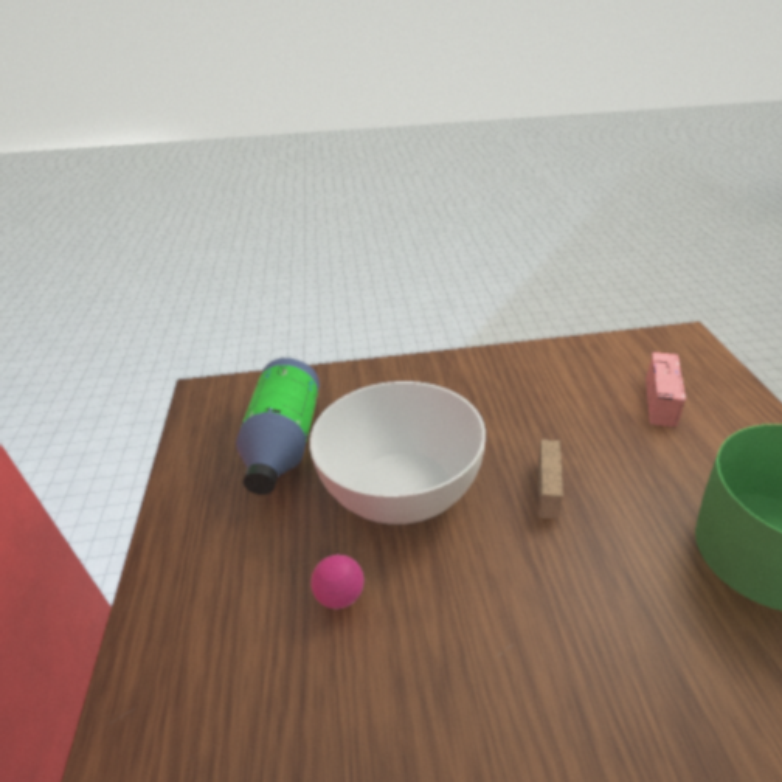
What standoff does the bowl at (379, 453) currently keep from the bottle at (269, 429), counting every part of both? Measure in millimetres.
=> 26 mm
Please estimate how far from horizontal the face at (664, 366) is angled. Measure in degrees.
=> 0°
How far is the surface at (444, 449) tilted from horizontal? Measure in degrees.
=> 50°
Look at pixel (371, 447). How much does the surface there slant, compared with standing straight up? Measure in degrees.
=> 42°
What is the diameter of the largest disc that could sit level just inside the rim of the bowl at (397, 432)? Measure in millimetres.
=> 158 mm
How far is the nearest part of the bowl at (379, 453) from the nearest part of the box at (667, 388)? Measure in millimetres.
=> 209 mm
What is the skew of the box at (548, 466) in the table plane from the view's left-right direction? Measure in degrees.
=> 80°
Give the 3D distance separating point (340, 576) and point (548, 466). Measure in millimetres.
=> 224 mm
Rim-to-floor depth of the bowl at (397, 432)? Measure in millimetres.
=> 69 mm
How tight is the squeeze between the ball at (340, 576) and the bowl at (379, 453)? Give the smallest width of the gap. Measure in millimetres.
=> 41 mm
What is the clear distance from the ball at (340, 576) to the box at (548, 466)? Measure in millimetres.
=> 176 mm
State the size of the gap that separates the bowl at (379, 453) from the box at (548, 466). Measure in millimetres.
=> 60 mm
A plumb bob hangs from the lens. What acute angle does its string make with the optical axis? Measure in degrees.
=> 54°
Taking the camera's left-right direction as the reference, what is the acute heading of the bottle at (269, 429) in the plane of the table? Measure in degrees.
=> 87°
